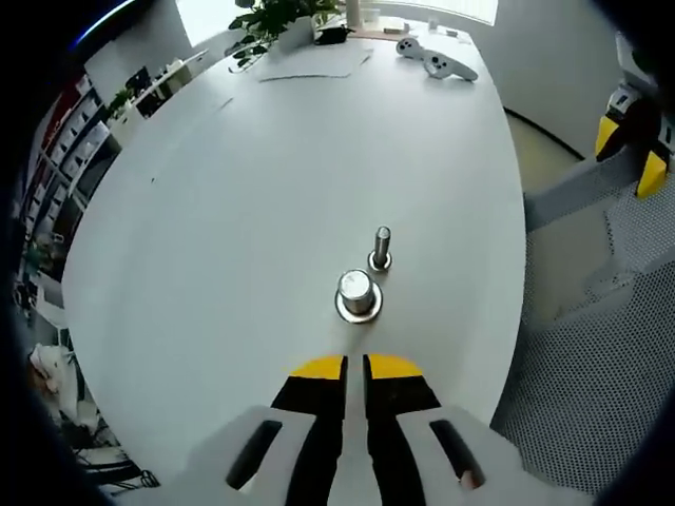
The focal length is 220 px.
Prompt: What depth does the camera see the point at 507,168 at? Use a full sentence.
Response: The z-distance from the camera to the point at 507,168 is 23.5 centimeters.

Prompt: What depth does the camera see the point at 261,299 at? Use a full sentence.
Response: The z-distance from the camera to the point at 261,299 is 19.1 centimeters.

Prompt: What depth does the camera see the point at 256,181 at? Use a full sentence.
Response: The z-distance from the camera to the point at 256,181 is 24.6 centimeters.

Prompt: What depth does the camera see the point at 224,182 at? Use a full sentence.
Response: The z-distance from the camera to the point at 224,182 is 25.2 centimeters.

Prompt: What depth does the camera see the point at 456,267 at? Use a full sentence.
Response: The z-distance from the camera to the point at 456,267 is 19.1 centimeters.

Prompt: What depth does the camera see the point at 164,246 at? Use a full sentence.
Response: The z-distance from the camera to the point at 164,246 is 22.4 centimeters.

